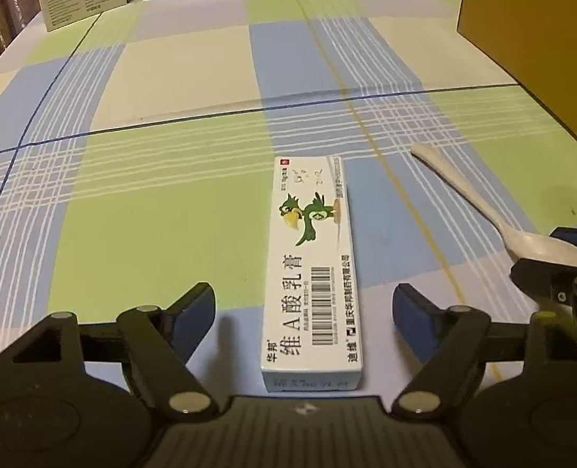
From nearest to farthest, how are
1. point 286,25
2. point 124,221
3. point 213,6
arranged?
1. point 124,221
2. point 286,25
3. point 213,6

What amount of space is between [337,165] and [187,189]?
0.330ft

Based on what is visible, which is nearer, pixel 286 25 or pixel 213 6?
pixel 286 25

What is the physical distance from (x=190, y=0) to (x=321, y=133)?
0.356 metres

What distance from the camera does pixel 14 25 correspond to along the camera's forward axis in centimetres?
107.3

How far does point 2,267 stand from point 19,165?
0.339 feet

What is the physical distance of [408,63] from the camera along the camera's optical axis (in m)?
0.345

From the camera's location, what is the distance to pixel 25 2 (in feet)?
3.385

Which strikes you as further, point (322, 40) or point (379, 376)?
point (322, 40)

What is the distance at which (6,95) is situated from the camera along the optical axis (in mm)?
330

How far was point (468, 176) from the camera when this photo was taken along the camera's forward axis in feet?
0.807

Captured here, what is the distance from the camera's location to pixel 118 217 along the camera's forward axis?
0.747 ft

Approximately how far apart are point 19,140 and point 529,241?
1.299 feet

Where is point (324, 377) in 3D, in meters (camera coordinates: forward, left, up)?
(0.146, -0.013, -0.056)

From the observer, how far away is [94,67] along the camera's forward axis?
353 millimetres

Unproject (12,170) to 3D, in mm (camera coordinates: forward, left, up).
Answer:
(258, 224, 45)

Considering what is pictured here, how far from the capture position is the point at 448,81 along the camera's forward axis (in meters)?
0.326

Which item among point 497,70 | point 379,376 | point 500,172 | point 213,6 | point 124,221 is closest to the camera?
point 379,376

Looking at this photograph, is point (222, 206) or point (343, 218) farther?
point (222, 206)

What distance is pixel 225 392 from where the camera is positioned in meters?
0.162

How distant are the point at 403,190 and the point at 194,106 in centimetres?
17.8

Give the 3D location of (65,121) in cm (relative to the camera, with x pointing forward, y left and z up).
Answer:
(29.3, 19.5, 9.3)

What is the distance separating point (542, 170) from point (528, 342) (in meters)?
0.230
